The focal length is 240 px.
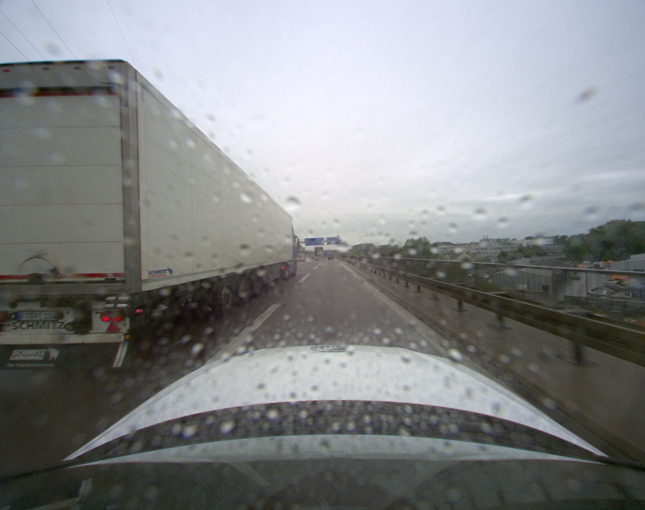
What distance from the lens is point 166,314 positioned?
329cm

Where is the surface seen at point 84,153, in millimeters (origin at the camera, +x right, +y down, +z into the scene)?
(-2437, -991, 2423)

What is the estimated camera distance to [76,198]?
2.34 m

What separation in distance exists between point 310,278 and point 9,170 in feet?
40.9

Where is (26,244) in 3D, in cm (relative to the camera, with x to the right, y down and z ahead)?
(-254, -8, 204)

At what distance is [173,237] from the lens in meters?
3.77

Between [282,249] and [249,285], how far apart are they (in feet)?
16.6

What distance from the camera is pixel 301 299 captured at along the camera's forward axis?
25.3 ft

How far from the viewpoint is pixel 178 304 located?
12.3ft

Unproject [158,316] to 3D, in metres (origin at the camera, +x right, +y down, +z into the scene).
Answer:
(-2.30, 0.84, 3.30)

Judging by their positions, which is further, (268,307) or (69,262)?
(268,307)

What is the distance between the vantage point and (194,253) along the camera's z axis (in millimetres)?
4370

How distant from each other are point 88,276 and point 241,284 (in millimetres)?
4605

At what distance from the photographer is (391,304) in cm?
679

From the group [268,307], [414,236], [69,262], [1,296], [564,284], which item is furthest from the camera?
[414,236]

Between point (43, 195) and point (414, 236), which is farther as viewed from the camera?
point (414, 236)

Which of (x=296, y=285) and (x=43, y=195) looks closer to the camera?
(x=43, y=195)

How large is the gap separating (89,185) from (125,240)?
2.40ft

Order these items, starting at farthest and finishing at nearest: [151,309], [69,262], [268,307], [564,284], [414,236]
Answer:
[414,236] → [268,307] → [564,284] → [151,309] → [69,262]

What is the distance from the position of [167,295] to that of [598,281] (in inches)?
252

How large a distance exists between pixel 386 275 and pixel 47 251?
13.0m

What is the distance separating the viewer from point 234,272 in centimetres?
637

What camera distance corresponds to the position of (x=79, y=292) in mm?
2382
